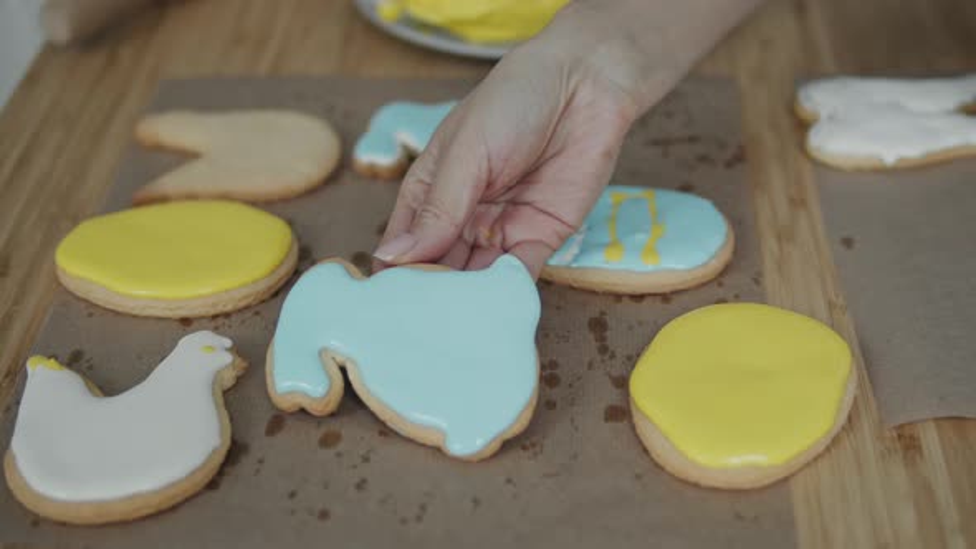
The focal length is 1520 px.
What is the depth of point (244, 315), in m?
0.552
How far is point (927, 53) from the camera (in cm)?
69.9
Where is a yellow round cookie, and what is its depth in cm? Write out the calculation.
Location: (176, 257)
Endpoints: (58, 263), (293, 248)
Apparent size = sqrt((293 - 58)^2 + (263 - 248)^2) = 235 px
Actual size ≈ 8.6 cm
Depth = focal length * actual size / apparent size = 1520 * 8.6 / 235 = 55.6 cm
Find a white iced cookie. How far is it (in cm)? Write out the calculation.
Location: (123, 435)
Endpoints: (7, 482), (245, 366)
Apparent size = sqrt((245 - 7)^2 + (482 - 366)^2) = 265 px
Actual size ≈ 8.5 cm
Depth = focal length * actual size / apparent size = 1520 * 8.5 / 265 = 48.8 cm
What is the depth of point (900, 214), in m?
0.590
